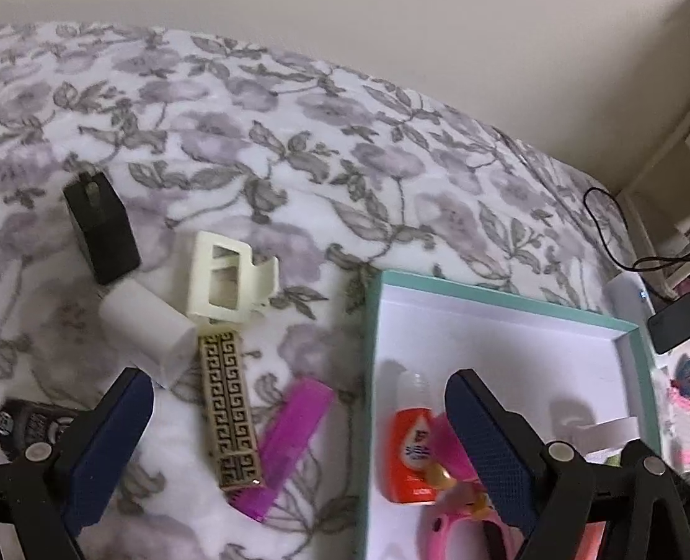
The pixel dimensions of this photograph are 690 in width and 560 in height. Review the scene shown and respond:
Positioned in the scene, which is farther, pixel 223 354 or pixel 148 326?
pixel 223 354

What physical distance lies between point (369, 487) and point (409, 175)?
0.846 feet

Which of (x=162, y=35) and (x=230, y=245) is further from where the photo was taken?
(x=162, y=35)

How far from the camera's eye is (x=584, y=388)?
26.9cm

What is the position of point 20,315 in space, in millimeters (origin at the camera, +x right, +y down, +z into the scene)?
(-186, 23, 161)

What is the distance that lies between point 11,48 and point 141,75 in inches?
9.30

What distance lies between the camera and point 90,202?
0.160m

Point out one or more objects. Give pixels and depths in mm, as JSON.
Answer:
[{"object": "pink watch", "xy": [469, 555], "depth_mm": 174}, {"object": "teal-rimmed white tray", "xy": [497, 304], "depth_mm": 256}, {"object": "gold patterned clip", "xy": [230, 415], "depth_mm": 163}, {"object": "purple comb", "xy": [289, 446], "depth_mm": 177}, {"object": "orange bottle", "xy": [413, 453], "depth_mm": 180}]

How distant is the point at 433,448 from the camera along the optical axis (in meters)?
0.168

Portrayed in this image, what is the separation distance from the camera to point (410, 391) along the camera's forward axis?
20.4 cm

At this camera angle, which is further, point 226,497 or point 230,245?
point 230,245

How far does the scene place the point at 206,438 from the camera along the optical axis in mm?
171

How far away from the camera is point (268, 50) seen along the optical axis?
382 mm

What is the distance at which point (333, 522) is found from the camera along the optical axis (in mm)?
170

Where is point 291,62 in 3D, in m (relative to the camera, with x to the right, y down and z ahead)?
(-0.055, -0.246, 0.378)

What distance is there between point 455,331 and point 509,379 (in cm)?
5.4

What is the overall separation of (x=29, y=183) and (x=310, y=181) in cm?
22.0

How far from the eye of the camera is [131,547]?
12.8 centimetres
